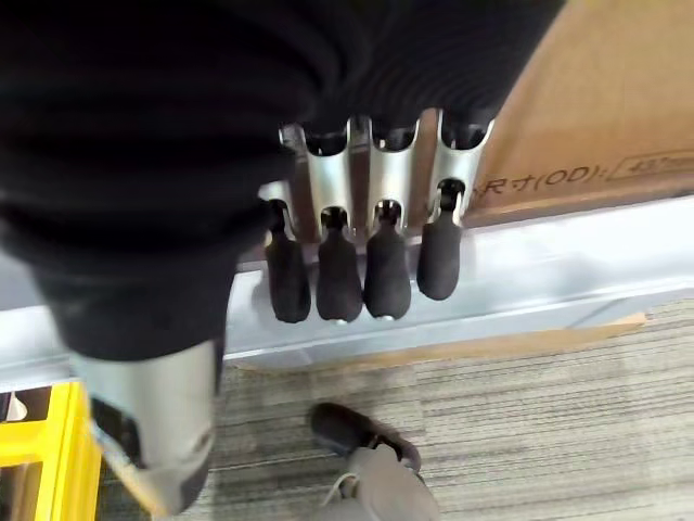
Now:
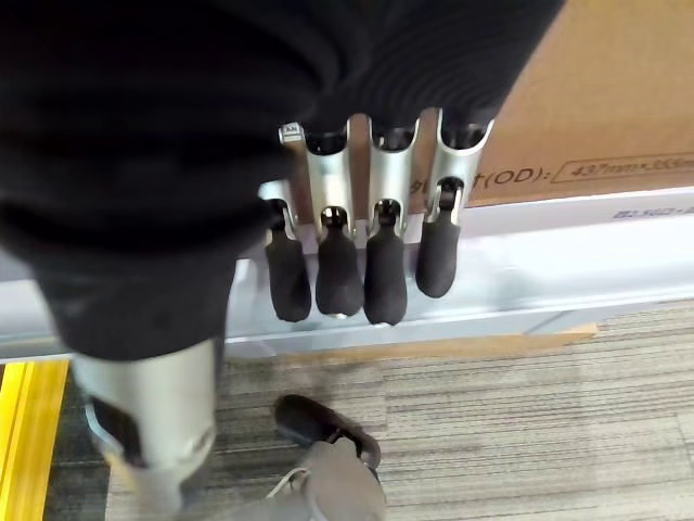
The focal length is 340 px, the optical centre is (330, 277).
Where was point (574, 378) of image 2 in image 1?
[619, 372]
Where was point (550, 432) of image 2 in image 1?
[598, 430]
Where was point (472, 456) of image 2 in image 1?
[516, 458]
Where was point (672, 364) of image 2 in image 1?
out of view
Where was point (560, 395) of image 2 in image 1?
[605, 390]
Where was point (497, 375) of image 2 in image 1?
[536, 372]
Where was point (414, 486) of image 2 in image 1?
[458, 492]
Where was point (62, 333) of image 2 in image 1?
on the gripper
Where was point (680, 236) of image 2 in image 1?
out of view
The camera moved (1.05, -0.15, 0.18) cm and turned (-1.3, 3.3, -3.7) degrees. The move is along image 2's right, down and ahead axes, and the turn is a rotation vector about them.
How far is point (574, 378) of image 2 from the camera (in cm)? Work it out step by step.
In image 1: (619, 372)
Lens distortion: small
Corrected for the turn = (619, 372) rotated by (1.3, -3.3, 3.7) degrees = (579, 377)
Disparity in x = 579 − 574 = 5 px, too small to triangulate
Depth by eye ≈ 53.3 cm
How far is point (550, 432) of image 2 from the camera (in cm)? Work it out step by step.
In image 1: (598, 430)
Lens distortion: small
Corrected for the turn = (598, 430) rotated by (1.3, -3.3, 3.7) degrees = (556, 430)
Disparity in x = 556 − 550 = 6 px, too small to triangulate
Depth by eye ≈ 51.8 cm
